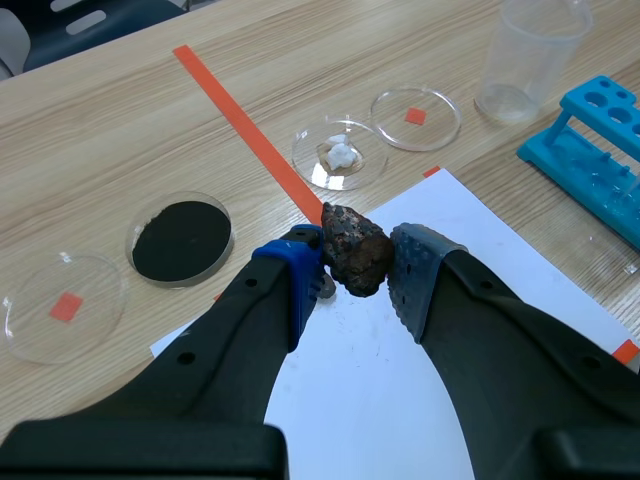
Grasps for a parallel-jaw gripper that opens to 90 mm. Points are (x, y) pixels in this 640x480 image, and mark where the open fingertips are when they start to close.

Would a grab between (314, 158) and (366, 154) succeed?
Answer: Yes

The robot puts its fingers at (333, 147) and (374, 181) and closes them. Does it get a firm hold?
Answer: No

